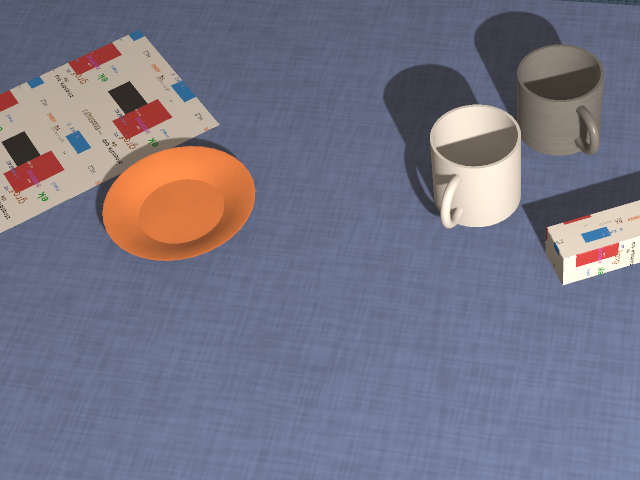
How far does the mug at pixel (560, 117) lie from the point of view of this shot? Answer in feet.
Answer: From where the picture was taken, the mug at pixel (560, 117) is about 4.4 feet away.
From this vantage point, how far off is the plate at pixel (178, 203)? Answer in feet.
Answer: Seen from the camera, the plate at pixel (178, 203) lies at a depth of 4.6 feet.
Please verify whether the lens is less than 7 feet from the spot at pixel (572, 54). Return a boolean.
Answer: True
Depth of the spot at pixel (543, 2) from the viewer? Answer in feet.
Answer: Seen from the camera, the spot at pixel (543, 2) lies at a depth of 5.1 feet.
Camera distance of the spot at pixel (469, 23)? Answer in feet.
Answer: The distance between the camera and the spot at pixel (469, 23) comes out to 5.1 feet.
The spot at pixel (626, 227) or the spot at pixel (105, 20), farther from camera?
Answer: When the spot at pixel (626, 227) and the spot at pixel (105, 20) are compared by camera distance, the farther is the spot at pixel (105, 20).
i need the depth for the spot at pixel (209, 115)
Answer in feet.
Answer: The depth at the spot at pixel (209, 115) is 4.9 feet.
